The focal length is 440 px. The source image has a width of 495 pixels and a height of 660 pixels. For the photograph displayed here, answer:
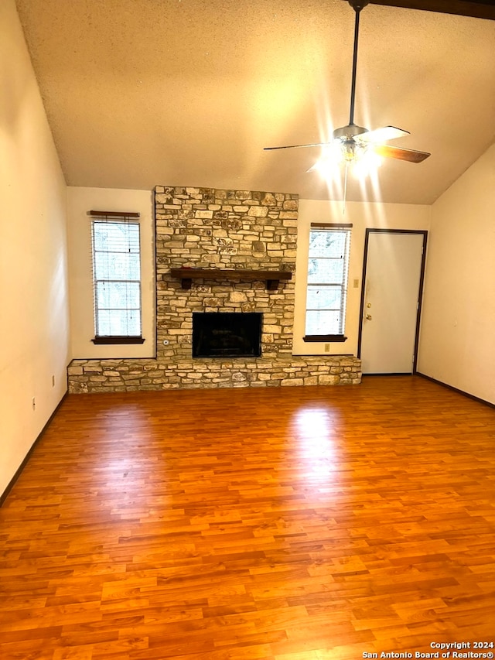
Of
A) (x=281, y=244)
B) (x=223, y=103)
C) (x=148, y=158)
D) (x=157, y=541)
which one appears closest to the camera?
(x=157, y=541)

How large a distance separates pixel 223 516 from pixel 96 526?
30.6 inches

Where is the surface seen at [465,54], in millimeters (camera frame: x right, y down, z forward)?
(1875, -2363, 3734)

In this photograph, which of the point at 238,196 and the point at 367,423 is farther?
the point at 238,196

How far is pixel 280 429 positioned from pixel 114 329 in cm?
261

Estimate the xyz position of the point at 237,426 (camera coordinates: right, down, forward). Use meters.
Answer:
(-0.10, 0.95, 4.30)

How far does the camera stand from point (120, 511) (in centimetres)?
279

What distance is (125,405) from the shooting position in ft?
16.0

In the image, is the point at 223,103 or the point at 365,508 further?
the point at 223,103

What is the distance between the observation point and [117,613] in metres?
1.98

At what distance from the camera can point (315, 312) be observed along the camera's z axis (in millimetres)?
6098

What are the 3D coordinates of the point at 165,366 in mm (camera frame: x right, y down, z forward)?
(-1030, 455, 5441)

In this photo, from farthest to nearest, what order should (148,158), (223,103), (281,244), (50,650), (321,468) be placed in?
(281,244)
(148,158)
(223,103)
(321,468)
(50,650)

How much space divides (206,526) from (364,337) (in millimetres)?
4229

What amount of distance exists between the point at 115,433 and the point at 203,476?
3.91ft

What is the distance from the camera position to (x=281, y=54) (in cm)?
362

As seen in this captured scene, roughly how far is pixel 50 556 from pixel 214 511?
3.21ft

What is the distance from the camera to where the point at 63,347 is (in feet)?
16.0

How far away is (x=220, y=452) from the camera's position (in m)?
3.71

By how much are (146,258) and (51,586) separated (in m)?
4.02

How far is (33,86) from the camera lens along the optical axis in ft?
11.8

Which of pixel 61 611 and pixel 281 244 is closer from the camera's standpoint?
pixel 61 611

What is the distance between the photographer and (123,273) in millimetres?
5504
